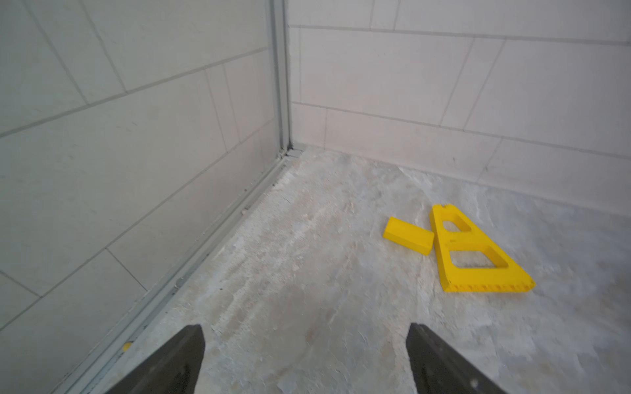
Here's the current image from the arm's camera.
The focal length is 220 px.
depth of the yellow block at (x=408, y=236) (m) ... 0.287
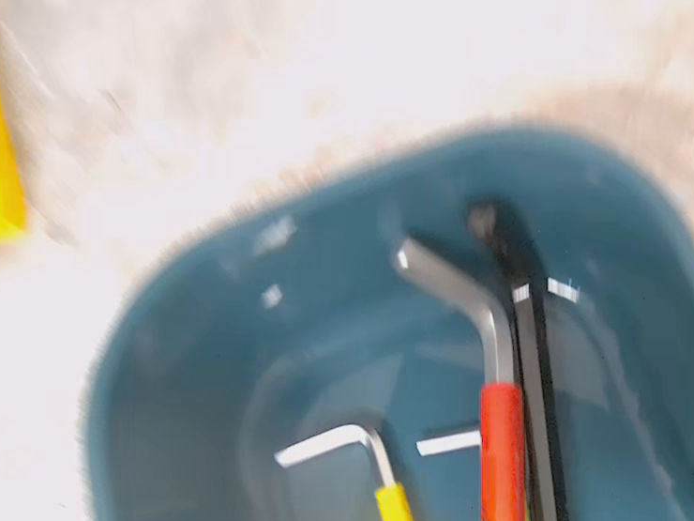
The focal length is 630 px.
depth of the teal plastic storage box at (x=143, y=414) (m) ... 0.190
